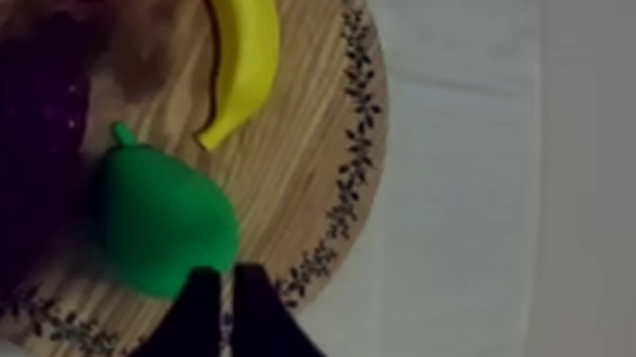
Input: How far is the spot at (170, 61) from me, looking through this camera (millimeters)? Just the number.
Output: 329
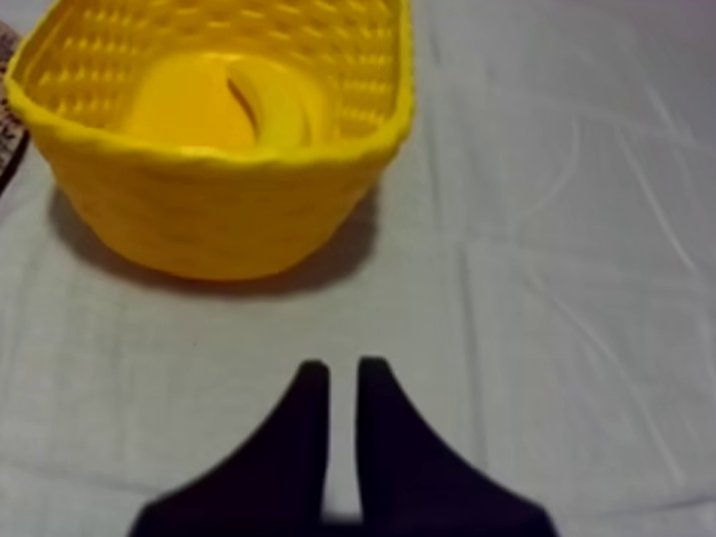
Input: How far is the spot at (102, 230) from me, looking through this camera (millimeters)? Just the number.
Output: 261
